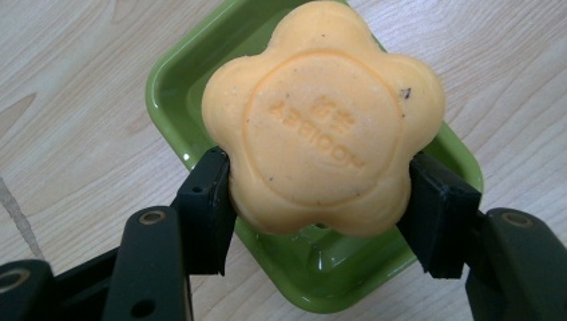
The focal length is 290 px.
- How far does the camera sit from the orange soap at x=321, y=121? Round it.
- 7 cm
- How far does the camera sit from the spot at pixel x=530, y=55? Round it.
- 14 cm
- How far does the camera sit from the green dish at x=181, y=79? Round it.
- 12 cm
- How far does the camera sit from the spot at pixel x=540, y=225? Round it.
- 6 cm
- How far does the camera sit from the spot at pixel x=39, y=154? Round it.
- 17 cm
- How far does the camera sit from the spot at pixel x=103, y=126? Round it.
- 16 cm
